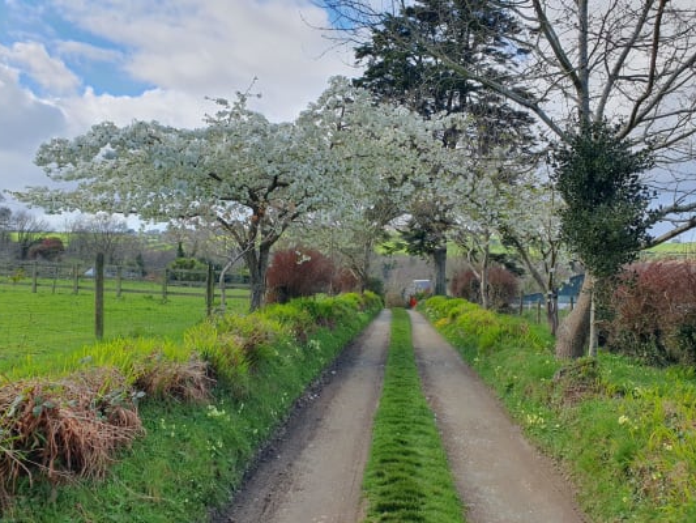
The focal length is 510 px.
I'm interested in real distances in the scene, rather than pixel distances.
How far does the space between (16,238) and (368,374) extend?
48080mm

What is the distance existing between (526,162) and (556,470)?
298 inches

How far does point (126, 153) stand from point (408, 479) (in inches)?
296

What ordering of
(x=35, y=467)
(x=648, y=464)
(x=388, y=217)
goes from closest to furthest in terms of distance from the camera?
(x=35, y=467), (x=648, y=464), (x=388, y=217)

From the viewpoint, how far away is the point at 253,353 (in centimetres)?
739

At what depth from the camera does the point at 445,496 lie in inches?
179

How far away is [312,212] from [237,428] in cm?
624

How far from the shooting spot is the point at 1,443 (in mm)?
3226

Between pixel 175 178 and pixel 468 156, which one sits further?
pixel 468 156

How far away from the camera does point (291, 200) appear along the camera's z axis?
10697 millimetres

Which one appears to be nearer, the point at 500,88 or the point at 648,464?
the point at 648,464

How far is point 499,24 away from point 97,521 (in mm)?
9375

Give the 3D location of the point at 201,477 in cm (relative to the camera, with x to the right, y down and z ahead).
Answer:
(-122, 181, 428)

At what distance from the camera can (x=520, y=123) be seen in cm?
1472

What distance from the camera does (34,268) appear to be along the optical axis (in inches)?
743

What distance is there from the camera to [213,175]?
9880 millimetres

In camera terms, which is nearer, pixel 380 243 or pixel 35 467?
pixel 35 467

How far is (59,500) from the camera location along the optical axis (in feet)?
10.8

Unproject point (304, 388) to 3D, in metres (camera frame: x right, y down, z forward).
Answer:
(-0.72, 2.13, 8.54)

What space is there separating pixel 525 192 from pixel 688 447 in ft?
35.4

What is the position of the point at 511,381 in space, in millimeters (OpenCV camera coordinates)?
(2673, 1956, 8286)

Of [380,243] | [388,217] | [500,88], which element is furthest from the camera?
[380,243]

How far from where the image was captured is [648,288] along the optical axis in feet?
32.3
